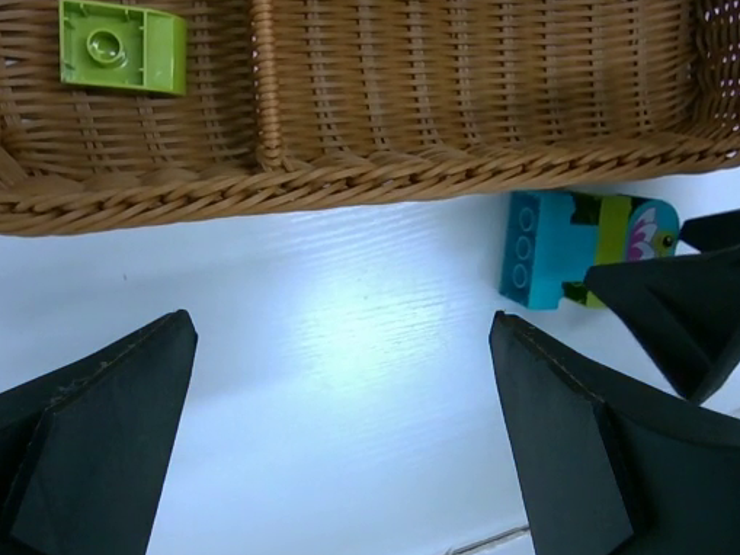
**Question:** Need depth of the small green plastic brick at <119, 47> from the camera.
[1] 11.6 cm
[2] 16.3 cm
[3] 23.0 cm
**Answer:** 3

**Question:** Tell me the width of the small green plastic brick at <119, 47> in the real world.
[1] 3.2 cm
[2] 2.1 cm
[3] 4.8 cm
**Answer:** 1

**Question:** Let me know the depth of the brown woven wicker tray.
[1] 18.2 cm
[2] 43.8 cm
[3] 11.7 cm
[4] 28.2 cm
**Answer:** 4

